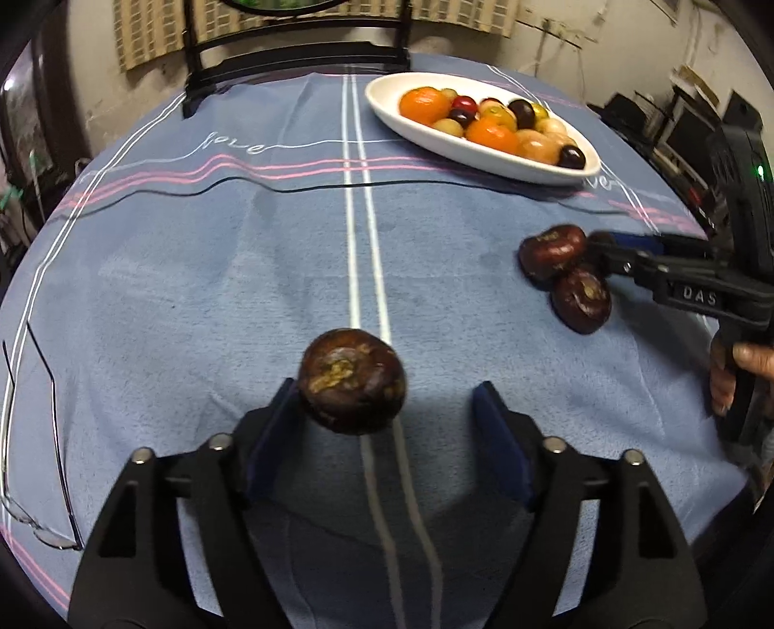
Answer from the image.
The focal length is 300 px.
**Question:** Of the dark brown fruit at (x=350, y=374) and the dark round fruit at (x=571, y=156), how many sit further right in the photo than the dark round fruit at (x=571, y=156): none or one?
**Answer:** none

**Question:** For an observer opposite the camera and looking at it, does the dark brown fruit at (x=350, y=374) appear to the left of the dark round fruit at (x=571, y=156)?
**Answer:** no

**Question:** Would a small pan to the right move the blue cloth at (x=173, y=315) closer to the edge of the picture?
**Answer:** yes

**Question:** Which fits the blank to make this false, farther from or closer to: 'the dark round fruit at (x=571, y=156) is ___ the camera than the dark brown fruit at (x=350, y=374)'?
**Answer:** closer to

